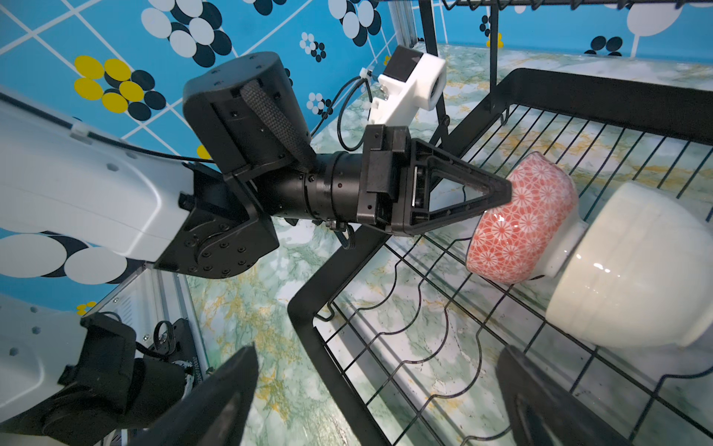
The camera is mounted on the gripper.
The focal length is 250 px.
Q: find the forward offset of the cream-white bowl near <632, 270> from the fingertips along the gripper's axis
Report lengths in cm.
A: 5.4cm
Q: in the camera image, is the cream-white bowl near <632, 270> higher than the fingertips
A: yes
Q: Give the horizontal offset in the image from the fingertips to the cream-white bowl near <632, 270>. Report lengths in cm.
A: 15.0cm right
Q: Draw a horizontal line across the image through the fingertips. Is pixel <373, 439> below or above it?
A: below
